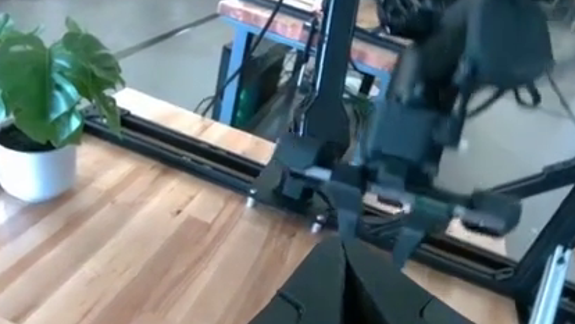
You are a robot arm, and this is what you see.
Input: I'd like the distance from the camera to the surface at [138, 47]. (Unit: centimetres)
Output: 333.2 centimetres
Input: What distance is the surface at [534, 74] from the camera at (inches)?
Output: 11.7 inches
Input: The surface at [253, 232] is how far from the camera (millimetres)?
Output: 638 millimetres
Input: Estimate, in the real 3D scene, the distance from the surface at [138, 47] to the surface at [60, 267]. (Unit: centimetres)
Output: 308.9 centimetres
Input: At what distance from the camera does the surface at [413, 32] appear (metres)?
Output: 0.365 metres
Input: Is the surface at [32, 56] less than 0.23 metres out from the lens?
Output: no
